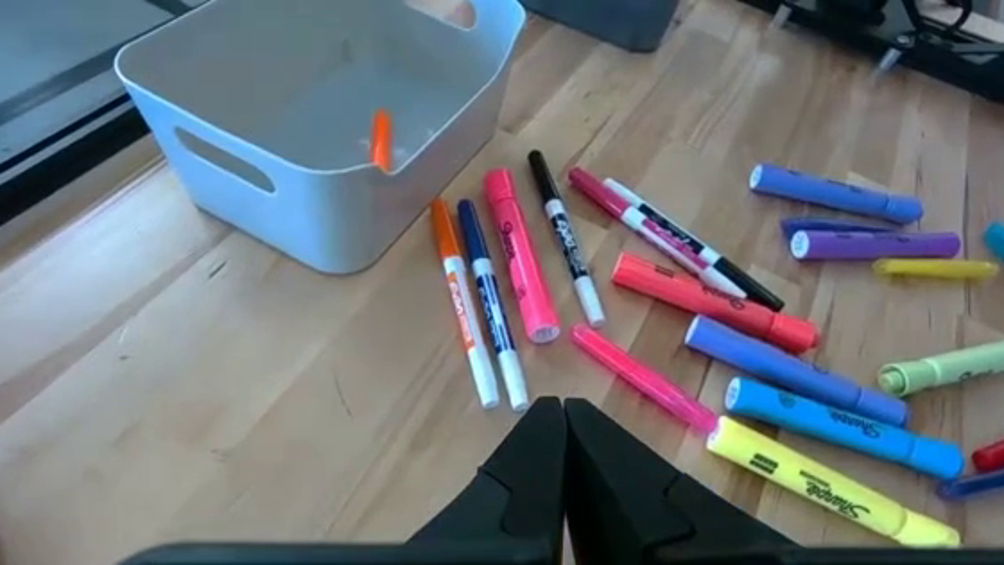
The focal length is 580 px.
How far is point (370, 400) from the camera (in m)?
0.279
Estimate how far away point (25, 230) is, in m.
0.302
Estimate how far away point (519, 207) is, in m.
0.347
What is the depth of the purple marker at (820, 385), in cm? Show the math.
Real size ~ 12.1 cm
Opposite edges: (688, 329), (904, 421)
Size in the image = sqrt((904 - 688)**2 + (421 - 329)**2) = 235 px
Depth = focal length * real size / size in the image = 580 * 12.1 / 235 = 29.9 cm
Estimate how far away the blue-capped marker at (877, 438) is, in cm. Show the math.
Real size ~ 12.2 cm
Opposite edges: (727, 391), (961, 464)
Size in the image = sqrt((961 - 727)**2 + (464 - 391)**2) = 245 px
Depth = focal length * real size / size in the image = 580 * 12.2 / 245 = 28.9 cm
